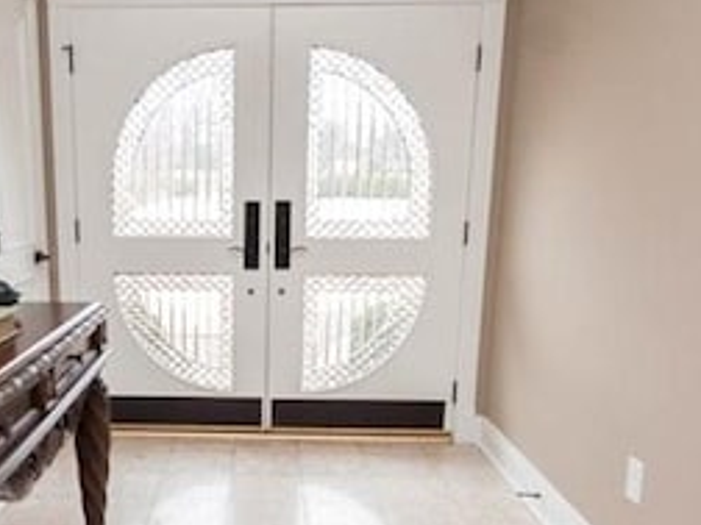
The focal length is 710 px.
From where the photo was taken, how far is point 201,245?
129 inches

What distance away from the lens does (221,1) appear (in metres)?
3.20

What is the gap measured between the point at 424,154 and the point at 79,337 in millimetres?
2039

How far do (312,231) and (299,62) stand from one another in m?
0.74

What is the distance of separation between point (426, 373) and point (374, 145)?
1095mm

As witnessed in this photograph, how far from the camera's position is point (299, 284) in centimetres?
334

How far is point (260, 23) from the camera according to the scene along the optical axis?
127 inches

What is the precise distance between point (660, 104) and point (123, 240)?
2.18 metres

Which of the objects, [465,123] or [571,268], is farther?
[465,123]

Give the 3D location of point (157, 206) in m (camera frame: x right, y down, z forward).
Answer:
(-0.92, -0.25, 3.24)

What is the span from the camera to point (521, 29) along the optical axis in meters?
3.34

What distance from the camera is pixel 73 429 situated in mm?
1976

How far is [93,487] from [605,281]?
1.75 m

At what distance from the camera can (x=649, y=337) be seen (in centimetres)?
216

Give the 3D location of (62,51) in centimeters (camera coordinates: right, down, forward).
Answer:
(-130, -92, 312)

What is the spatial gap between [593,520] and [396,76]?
78.3 inches

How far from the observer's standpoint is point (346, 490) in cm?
283

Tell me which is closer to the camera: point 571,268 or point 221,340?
point 571,268

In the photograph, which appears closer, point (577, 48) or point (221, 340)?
point (577, 48)

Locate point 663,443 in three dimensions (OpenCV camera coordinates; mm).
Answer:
(821, 506, 2057)

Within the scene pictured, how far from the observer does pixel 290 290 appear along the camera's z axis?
3332 mm
